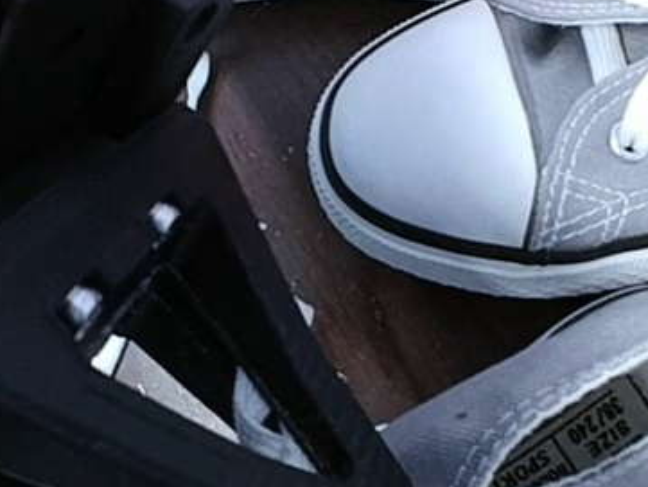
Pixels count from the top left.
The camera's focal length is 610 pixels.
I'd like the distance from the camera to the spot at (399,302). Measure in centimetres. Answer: 17.5 centimeters.
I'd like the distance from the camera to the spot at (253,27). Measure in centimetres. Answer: 22.1 centimeters.
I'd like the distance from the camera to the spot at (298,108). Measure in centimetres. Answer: 20.4 centimeters.
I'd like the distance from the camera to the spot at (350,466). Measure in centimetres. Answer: 9.3 centimeters.
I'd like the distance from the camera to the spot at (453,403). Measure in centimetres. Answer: 10.9 centimeters.
